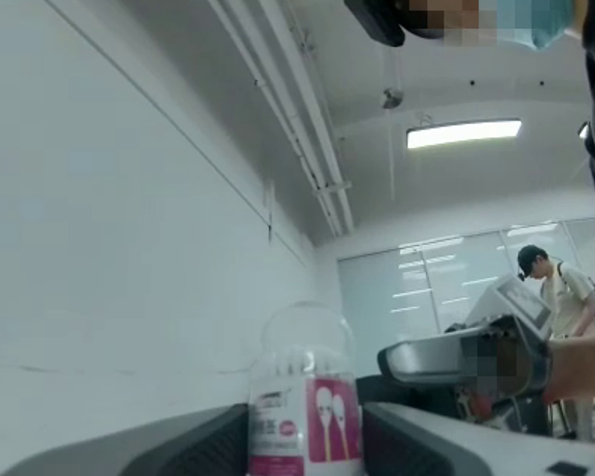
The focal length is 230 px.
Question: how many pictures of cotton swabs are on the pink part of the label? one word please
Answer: two

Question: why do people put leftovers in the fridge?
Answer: the cold slows down the growth of bacteria, so the food stays good for longer.

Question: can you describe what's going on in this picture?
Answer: a gripper's dark jaws are around a clear-topped container with a pink label in a white room, with another handheld device and a person in a dark cap off to the right.

Question: Next, the distance between pixel (464, 182) and the container @ (307, 443).
Answer: 3.84 m

Question: For this image, determine the depth of the container @ (307, 443).
Answer: 0.06 m

Question: What margin of depth does pixel (265, 256) have over pixel (348, 410)?
Answer: 1.57 m

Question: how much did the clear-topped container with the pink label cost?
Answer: i can't tell its price from the photo.

